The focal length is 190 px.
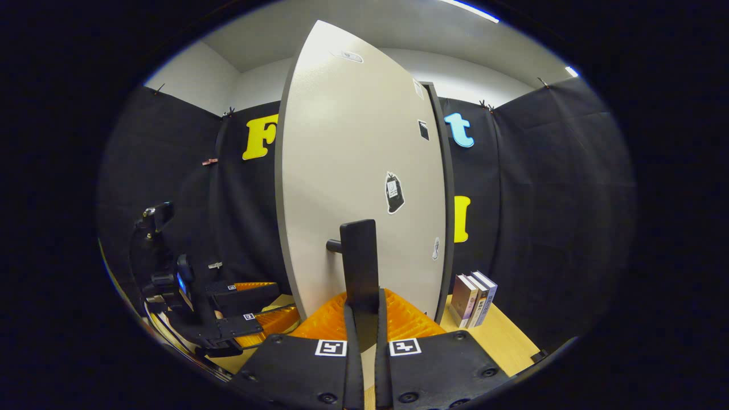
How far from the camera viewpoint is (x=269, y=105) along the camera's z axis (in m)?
0.856

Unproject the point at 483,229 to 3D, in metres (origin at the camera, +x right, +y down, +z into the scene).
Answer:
(0.731, 0.141, 0.958)

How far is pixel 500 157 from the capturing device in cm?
91.5

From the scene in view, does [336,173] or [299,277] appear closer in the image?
[299,277]

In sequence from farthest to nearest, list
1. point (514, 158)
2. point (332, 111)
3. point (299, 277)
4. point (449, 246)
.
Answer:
point (514, 158) → point (449, 246) → point (332, 111) → point (299, 277)

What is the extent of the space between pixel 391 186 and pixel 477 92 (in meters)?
1.478

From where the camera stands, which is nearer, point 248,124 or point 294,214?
point 294,214

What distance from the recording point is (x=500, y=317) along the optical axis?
0.472 meters

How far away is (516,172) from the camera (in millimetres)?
806

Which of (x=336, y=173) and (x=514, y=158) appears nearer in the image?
(x=336, y=173)

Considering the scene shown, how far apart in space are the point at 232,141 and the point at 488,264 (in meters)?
1.897

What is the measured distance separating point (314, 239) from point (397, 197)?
124 mm

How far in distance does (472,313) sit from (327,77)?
80.6 centimetres

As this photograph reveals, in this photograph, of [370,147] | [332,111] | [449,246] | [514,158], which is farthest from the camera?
[514,158]

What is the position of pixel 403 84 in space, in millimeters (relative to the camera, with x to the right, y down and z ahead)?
(69, -258, 254)

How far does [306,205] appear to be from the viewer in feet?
0.391

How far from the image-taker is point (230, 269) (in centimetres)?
87.0

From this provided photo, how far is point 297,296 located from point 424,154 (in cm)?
29.0

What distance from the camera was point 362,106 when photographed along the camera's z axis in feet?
0.550

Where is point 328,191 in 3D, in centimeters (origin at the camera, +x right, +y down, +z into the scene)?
(-2.8, -1.5, 13.5)

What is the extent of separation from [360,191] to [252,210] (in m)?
0.970

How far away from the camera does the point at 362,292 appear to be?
11.4 centimetres

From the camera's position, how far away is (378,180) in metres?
0.184
